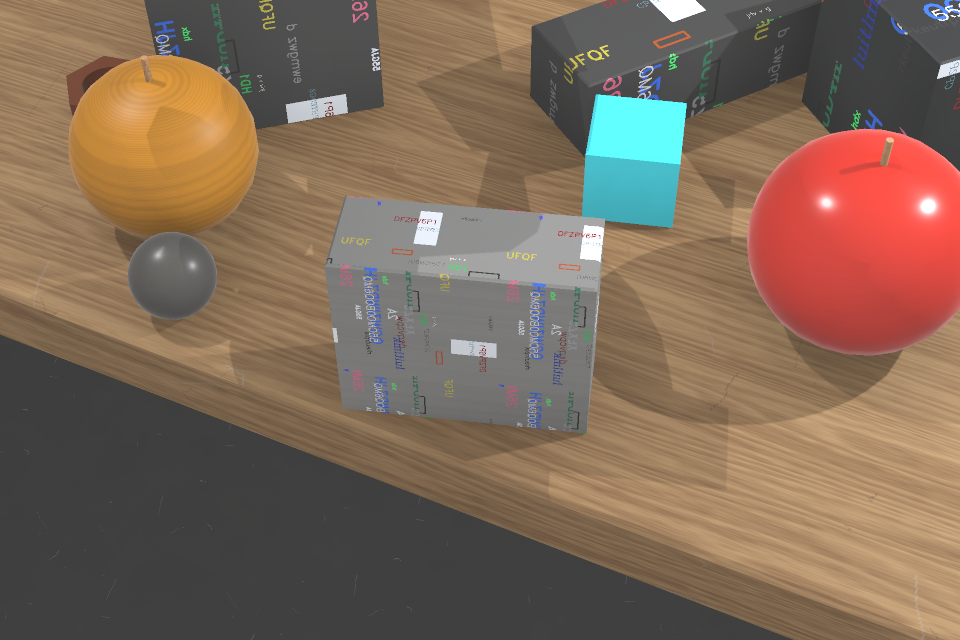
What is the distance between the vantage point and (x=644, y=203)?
1.794ft

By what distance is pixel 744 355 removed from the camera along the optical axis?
513 millimetres

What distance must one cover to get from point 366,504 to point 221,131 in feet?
2.589

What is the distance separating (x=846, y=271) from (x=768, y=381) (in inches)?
2.24

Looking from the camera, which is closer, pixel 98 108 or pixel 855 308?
pixel 855 308

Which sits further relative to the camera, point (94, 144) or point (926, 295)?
point (94, 144)

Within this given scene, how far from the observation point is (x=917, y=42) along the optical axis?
516 millimetres

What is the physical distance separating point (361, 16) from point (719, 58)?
0.470 feet

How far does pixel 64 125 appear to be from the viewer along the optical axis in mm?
599

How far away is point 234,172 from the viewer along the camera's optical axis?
1.723 ft

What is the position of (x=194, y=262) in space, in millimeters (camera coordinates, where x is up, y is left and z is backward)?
(20, 100, -508)

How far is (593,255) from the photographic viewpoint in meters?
0.447

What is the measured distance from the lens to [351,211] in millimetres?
460

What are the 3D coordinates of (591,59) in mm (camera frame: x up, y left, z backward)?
(101, -43, -565)

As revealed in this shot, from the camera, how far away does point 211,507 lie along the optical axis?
127.3 cm

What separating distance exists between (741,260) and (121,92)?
0.767 ft

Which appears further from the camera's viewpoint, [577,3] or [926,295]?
[577,3]
